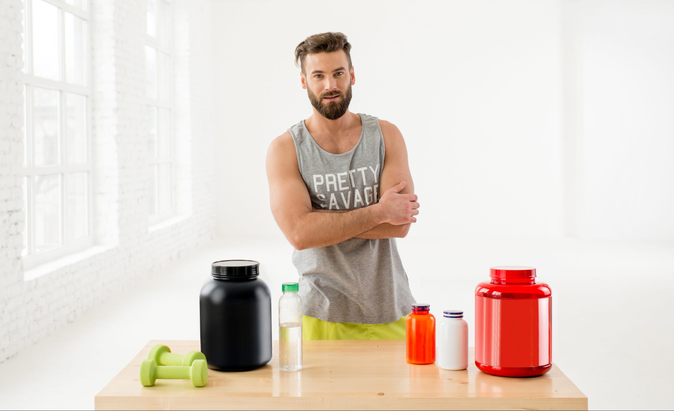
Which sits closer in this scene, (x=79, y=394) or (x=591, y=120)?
(x=79, y=394)

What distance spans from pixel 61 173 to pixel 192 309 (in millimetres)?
1251

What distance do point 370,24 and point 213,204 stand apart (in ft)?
10.1

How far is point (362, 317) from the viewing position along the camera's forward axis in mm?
1799

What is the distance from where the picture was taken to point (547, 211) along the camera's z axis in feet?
26.6

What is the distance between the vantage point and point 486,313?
119 cm

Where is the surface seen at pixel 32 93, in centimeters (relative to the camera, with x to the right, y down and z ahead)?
(-181, -67, 376)

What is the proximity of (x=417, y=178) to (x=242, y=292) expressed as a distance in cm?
708

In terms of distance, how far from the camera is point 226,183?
8.34 m

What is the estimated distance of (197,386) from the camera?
1.17m

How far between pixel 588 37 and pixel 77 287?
663cm

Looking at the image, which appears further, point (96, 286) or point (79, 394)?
point (96, 286)

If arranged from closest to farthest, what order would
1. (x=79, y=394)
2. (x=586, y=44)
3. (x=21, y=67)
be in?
(x=79, y=394) → (x=21, y=67) → (x=586, y=44)

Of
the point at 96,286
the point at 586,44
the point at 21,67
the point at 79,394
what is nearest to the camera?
the point at 79,394

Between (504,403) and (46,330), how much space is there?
3.24 meters

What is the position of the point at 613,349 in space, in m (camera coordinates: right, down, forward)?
(1.50, 0.78, 3.41)

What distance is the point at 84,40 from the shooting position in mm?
4605

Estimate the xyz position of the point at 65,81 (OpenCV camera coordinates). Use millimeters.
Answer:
(-1835, -835, 4258)

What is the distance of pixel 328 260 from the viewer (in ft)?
5.90

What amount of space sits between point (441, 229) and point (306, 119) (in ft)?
21.3

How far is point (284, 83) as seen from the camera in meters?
8.27

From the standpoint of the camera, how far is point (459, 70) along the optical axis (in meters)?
8.09

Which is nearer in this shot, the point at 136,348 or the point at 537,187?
the point at 136,348
